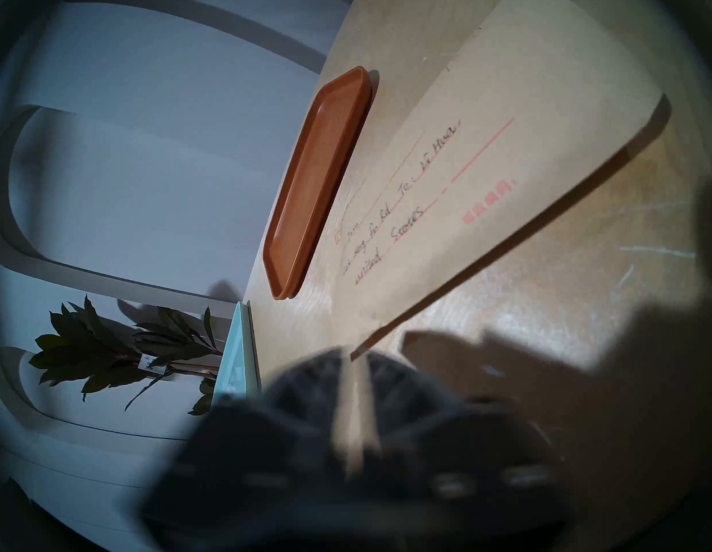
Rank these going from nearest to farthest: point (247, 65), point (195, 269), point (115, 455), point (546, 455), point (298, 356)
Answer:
point (546, 455) → point (298, 356) → point (247, 65) → point (195, 269) → point (115, 455)

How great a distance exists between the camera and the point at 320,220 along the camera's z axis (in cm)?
26.2

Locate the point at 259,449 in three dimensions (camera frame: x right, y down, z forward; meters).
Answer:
(-0.023, 0.041, 0.062)

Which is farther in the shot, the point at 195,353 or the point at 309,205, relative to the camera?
the point at 195,353

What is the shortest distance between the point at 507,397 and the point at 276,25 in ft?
5.613

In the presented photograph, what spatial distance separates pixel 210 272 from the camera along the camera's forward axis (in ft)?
5.061

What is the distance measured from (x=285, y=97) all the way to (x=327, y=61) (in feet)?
3.039

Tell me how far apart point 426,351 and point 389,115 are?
171mm

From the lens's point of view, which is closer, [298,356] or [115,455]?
[298,356]

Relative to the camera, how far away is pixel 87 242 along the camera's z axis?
1220 mm

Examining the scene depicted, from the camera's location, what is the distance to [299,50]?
1250 millimetres

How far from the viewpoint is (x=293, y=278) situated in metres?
0.273

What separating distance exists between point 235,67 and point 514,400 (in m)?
1.444

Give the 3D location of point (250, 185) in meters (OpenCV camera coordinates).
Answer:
(-0.560, -0.477, 1.431)

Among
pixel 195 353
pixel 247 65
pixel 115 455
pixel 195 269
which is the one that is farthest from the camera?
pixel 115 455

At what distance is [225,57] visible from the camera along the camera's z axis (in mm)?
1011

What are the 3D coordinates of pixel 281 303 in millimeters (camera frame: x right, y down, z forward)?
(-86, 32, 320)

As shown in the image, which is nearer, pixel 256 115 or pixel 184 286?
pixel 256 115

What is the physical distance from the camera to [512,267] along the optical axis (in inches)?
3.79

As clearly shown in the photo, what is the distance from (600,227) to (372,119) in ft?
0.647

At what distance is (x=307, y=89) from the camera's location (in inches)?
46.68

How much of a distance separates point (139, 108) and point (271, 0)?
816 mm

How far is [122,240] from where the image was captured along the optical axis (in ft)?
4.243
